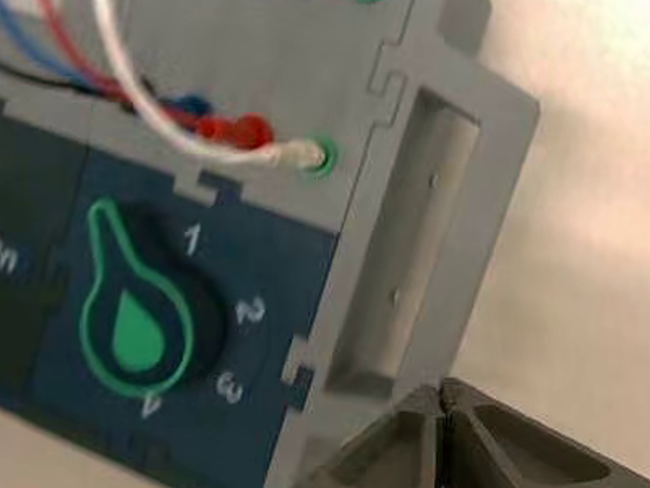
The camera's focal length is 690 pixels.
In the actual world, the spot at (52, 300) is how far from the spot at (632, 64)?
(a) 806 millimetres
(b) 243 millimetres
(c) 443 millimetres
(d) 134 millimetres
b
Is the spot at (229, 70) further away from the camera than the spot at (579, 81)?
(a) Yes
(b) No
b
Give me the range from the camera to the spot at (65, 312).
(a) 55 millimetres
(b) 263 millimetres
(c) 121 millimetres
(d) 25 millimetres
b
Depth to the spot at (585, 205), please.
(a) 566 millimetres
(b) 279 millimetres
b
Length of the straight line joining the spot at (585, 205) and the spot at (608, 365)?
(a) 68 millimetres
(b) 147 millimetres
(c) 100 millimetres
a
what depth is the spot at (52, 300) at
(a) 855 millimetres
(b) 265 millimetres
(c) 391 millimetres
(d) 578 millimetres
b
